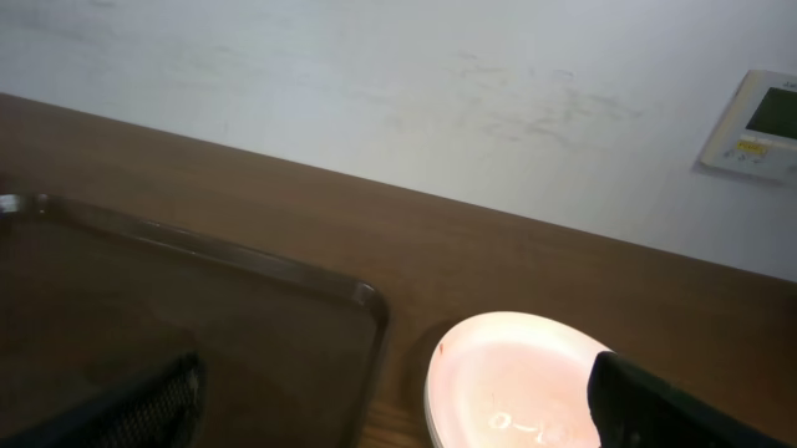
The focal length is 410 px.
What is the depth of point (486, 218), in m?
0.596
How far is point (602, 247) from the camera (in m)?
0.586
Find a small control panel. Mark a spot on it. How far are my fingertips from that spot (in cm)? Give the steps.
Where the fingertips would meet: at (394, 370), depth ≈ 9.5 cm
Small control panel: at (754, 125), depth ≈ 51.2 cm
Ahead = object depth - fingertip depth = 51.2 - 9.5 = 41.7 cm
Right of the fingertips ≈ 46.0 cm
Down from the fingertips ≈ -16.0 cm
Distance = √(ahead² + right² + down²) = √(41.7² + 46.0² + (-16.0)²) = 64.1 cm
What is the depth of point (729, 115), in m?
0.513
